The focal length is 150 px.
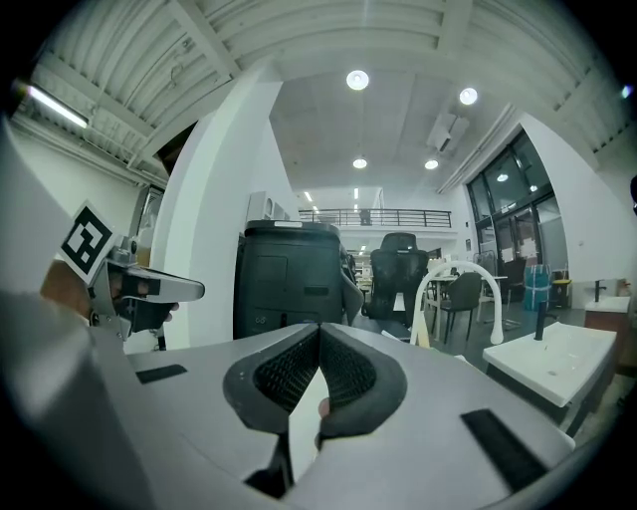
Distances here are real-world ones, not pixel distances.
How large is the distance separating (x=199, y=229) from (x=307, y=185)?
6668mm

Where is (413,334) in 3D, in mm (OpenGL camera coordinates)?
(253, -225, -336)

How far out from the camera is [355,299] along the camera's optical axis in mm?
810

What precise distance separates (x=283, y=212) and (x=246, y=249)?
2123mm

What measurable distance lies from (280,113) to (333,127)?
185.9cm

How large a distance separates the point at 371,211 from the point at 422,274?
5.555 m

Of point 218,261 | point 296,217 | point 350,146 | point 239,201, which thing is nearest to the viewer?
point 218,261

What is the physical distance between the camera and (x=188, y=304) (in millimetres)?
406

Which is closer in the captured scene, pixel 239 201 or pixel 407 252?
pixel 239 201

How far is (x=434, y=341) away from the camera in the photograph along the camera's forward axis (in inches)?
53.00

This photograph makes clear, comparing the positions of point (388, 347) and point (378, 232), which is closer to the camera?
point (388, 347)

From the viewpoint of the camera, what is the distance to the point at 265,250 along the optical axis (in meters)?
0.718

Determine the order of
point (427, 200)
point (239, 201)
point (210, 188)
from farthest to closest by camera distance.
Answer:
point (427, 200), point (239, 201), point (210, 188)

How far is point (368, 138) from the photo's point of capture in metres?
4.335

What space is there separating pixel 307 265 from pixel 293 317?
25.5 cm

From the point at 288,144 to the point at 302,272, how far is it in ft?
20.118

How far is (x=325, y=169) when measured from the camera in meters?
6.028

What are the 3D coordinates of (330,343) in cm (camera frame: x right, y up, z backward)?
(0.7, -6.0, -8.9)

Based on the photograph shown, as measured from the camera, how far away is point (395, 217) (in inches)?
226.44

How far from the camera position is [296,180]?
21.316 feet

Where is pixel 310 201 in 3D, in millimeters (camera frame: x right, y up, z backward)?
(-446, 2290, -6817)

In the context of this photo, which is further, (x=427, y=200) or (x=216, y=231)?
(x=427, y=200)

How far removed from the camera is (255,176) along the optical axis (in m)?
2.140
